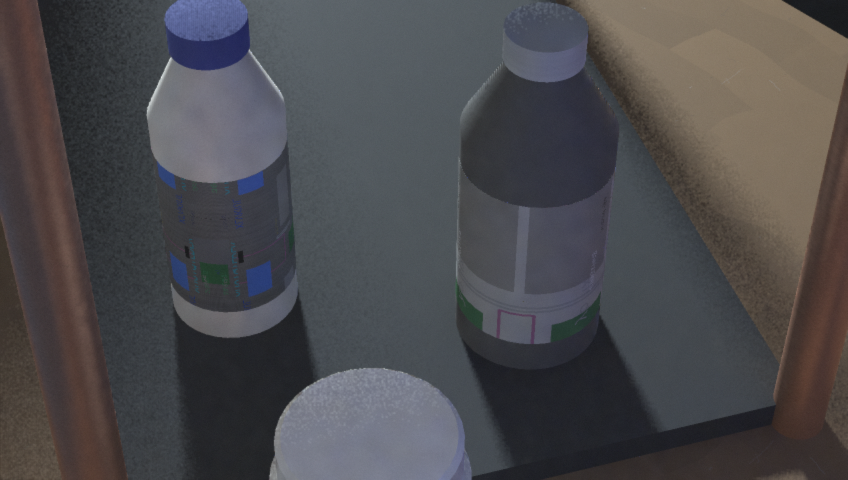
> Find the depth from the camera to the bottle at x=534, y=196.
Maybe 59.9 centimetres.
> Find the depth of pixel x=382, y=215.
Maybe 72.9 centimetres.
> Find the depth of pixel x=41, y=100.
Maybe 44.1 centimetres.
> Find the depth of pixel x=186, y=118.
Maybe 60.4 centimetres.
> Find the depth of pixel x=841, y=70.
Maybe 82.6 centimetres.
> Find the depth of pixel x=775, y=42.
Maybe 84.3 centimetres.
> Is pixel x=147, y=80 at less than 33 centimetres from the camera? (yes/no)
No.
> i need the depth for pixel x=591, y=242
It's roughly 62.6 centimetres from the lens.
